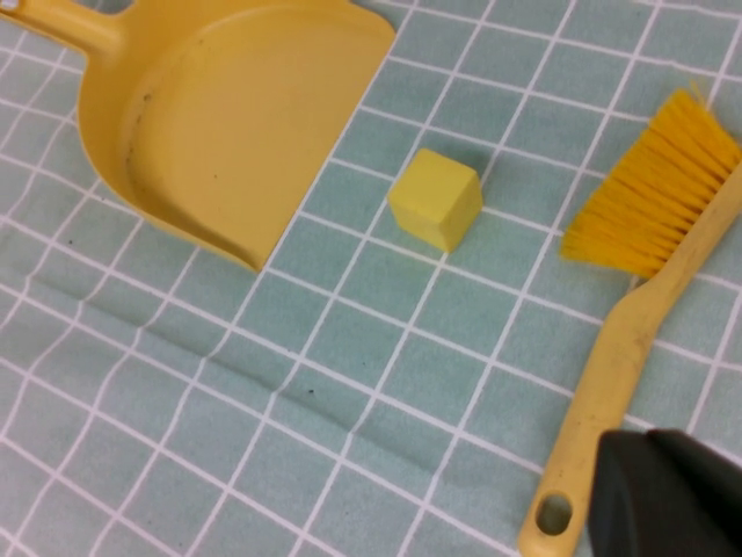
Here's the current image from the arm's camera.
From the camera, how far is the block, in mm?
352mm
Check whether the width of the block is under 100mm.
Yep
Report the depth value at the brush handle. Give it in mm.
315mm
